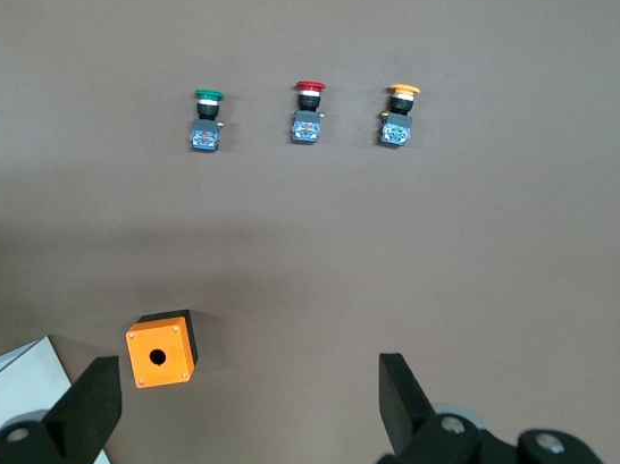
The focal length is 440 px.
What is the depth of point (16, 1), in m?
0.590
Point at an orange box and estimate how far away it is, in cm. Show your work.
Position in the image: (160, 342)
Endpoints: (129, 355), (194, 343)
Size in the image = √((194 − 129)² + (355 − 343)²) = 66 px
Physical size ≈ 8.5 cm
Distance = focal length × physical size / size in the image = 440 × 8.5 / 66 = 56.7 cm
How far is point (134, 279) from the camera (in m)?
0.631
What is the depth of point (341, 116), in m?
0.602
